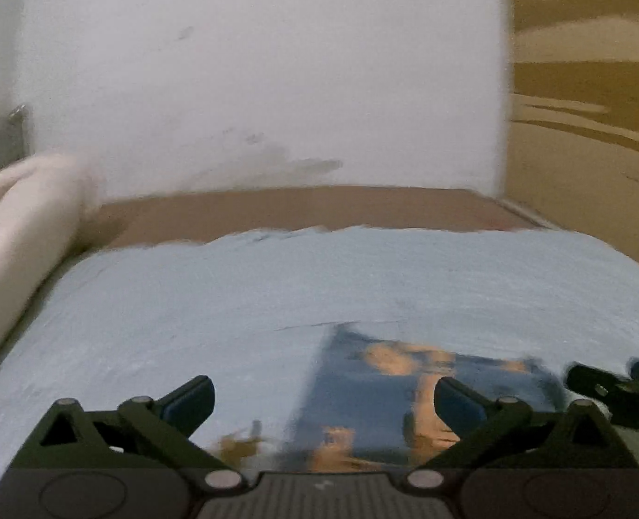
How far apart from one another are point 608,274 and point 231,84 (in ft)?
4.440

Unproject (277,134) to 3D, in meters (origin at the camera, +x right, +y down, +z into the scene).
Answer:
(-0.167, -0.501, 1.305)

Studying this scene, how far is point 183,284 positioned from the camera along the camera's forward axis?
468 mm

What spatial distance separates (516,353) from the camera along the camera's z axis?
0.310 m

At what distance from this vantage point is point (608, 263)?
0.510 m

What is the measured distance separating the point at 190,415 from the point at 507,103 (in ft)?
5.319

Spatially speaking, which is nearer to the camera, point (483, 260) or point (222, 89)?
point (483, 260)

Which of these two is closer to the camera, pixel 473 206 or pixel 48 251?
pixel 48 251

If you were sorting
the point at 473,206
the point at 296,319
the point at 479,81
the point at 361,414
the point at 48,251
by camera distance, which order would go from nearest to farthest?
1. the point at 361,414
2. the point at 296,319
3. the point at 48,251
4. the point at 473,206
5. the point at 479,81

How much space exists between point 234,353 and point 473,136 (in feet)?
4.615

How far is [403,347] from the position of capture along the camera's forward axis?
0.317 metres

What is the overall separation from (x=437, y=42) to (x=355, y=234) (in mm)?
1112

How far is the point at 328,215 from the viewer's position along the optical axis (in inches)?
38.07

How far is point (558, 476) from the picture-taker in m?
0.044

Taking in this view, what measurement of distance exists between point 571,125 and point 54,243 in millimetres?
1452

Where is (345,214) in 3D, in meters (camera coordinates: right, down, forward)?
(0.073, -0.130, 0.979)

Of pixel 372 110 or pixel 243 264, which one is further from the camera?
pixel 372 110

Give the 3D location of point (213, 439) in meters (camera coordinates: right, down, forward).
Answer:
(-0.081, 0.133, 0.224)

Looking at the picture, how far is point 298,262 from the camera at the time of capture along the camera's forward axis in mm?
527

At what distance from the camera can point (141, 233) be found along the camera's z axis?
880mm

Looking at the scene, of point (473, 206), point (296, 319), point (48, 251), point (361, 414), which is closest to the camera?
point (361, 414)

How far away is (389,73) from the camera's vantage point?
1222 millimetres

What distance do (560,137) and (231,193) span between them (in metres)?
1.239
